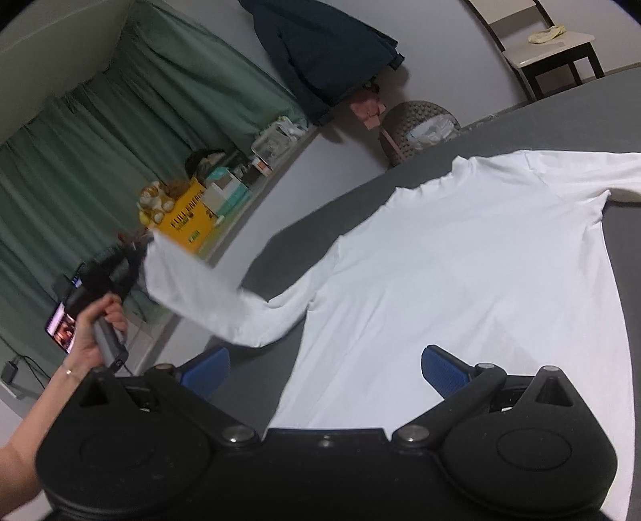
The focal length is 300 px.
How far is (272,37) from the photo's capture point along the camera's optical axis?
1.112 metres

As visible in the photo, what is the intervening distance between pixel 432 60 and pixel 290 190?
45.70 inches

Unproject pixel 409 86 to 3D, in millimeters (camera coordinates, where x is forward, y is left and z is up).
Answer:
(1477, -499, 1149)

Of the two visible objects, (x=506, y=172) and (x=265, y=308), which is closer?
(x=506, y=172)

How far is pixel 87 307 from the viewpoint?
313 mm

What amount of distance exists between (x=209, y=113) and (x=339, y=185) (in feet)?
2.764

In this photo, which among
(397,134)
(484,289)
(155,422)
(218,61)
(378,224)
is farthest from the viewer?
(397,134)

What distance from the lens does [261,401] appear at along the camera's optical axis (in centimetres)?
43.3

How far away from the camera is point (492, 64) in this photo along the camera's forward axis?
3.905 ft

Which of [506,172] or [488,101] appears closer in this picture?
[506,172]

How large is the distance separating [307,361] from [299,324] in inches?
3.86

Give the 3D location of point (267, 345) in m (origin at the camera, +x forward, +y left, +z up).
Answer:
(0.529, 0.108, -0.123)

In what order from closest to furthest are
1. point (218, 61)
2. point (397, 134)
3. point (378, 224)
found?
point (378, 224), point (218, 61), point (397, 134)

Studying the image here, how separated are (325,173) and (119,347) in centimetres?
141.7

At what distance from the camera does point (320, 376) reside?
1.247 feet

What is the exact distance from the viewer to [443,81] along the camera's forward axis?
54.61 inches

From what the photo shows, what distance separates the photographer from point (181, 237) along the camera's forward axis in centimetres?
112.5

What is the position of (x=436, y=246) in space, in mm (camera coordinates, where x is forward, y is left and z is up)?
(389, -151, 43)

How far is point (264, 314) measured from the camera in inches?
20.98

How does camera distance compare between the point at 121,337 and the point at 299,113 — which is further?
the point at 299,113

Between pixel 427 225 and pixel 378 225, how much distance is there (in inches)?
4.33

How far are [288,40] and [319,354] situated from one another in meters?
1.478

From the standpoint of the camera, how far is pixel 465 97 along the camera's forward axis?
1.409 m
